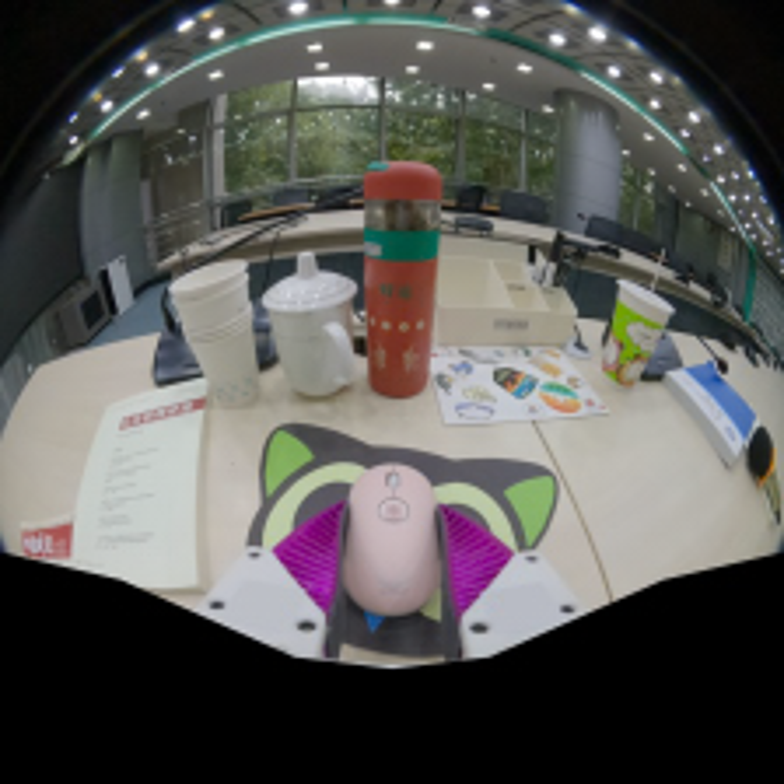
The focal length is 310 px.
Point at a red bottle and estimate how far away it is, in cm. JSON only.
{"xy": [400, 197], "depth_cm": 19.7}
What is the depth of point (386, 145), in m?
3.541
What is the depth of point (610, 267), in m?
1.353
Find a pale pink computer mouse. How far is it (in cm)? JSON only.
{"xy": [390, 558], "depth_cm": 12.6}
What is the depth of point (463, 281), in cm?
41.5
